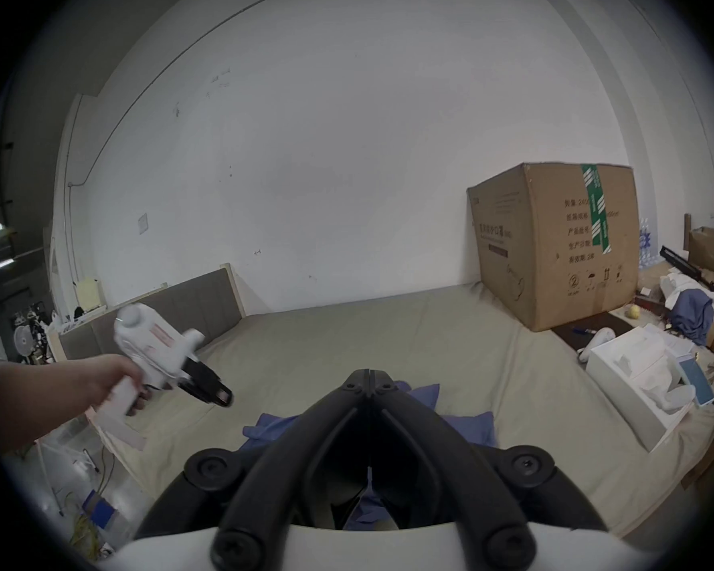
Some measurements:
Need to know if the spot at pixel 421,148 is further from the camera than the spot at pixel 402,373.
=> yes
For this image, determine the depth of the spot at pixel 438,163. Answer in cm. Leave out the unit.
=> 100.8
Let me know the depth of the spot at pixel 267,173. Answer in cm. Leave out the unit.
=> 119.4
How far apart, point to point, are the spot at pixel 438,163 and the spot at pixel 402,373 (cm)? Leave out the unit.
=> 101.1
